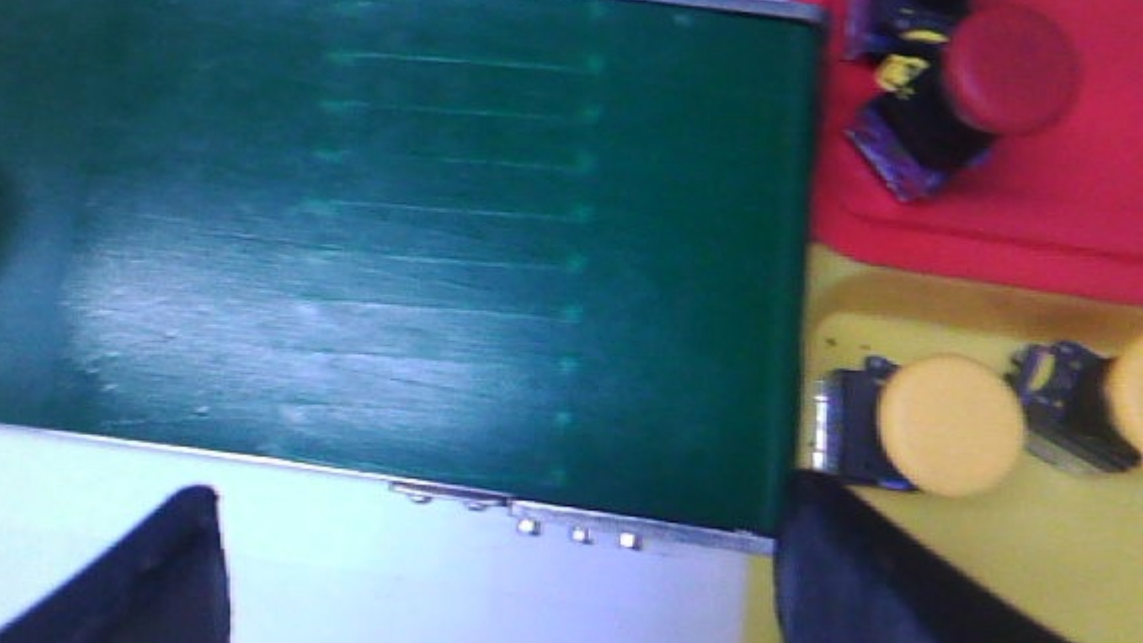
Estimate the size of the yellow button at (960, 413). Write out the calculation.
True size ≈ 3.6 cm
Endpoints: (902, 472), (997, 377)
Apparent size = √((997 - 902)² + (472 - 377)²) = 134 px
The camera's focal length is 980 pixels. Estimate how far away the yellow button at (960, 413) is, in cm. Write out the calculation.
Distance = focal length · true size / apparent size = 980 · 3.6 / 134 = 26.3 cm
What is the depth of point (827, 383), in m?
0.329
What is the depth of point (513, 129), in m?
0.284
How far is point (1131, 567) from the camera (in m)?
0.332
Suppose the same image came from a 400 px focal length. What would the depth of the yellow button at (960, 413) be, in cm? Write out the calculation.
Distance = focal length · true size / apparent size = 400 · 3.6 / 134 = 10.7 cm
